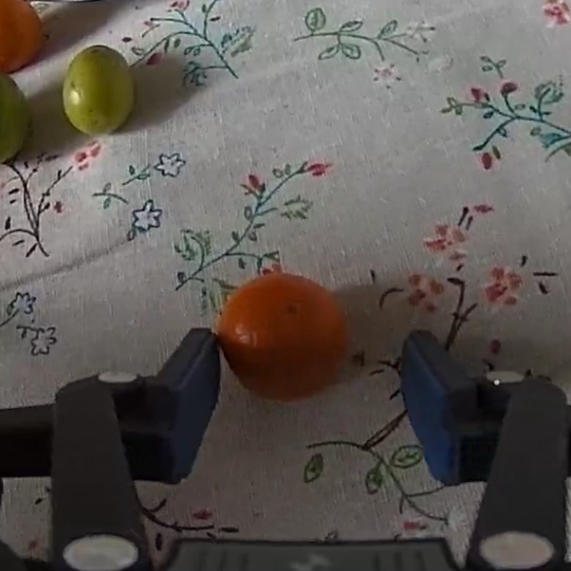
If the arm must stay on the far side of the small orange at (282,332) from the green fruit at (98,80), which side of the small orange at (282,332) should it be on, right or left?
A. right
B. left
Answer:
A. right
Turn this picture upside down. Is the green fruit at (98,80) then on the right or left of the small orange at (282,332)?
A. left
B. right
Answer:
B. right
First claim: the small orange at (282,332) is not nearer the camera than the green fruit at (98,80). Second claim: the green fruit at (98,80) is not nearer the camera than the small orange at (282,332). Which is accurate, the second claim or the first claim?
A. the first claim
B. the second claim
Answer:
B. the second claim
